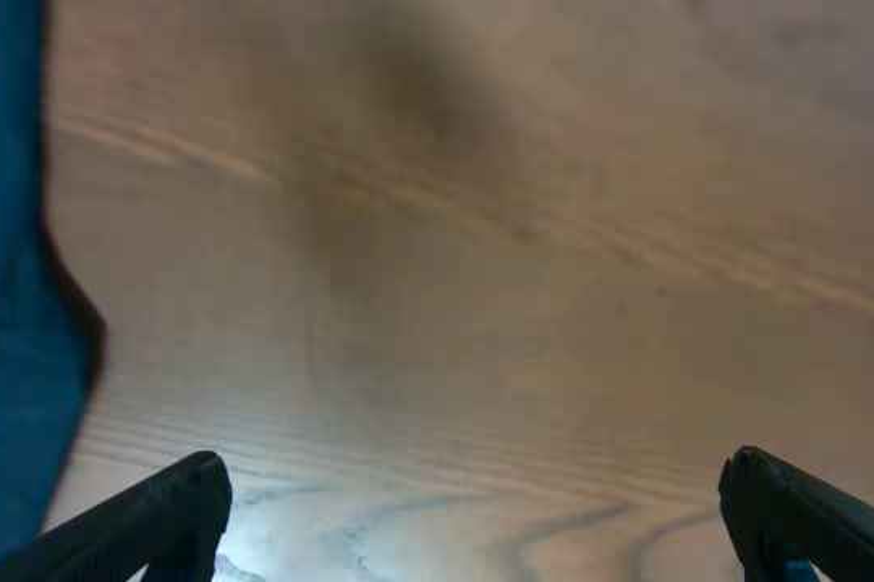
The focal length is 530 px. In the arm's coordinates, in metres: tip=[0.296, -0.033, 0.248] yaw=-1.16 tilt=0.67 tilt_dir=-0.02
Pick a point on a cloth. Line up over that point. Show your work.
Cloth: at (25, 353)
Going straight down, the gripper lands at: (348, 398)
Gap right in the picture ≈ -0.167 m
Gap up in the picture ≈ 0.026 m
Picture right, in the arm's axes = (cos(yaw), sin(yaw)) = (cos(-1.16), sin(-1.16)) = (0.399, -0.917)
Picture up, in the arm's axes = (-sin(yaw), cos(yaw)) = (0.917, 0.399)
Move = gap right × picture right + gap up × picture up = -0.167 × (0.399, -0.917) + 0.026 × (0.917, 0.399) = (-0.043, 0.164) m
Target = tip + move = (0.296, -0.033) + (-0.043, 0.164) = (0.253, 0.131) m
Length of the move = √((-0.043)² + 0.164²) = 0.170 m
Already lined up (within 0.02 m)? 0.170 ≥ 0.02, so no
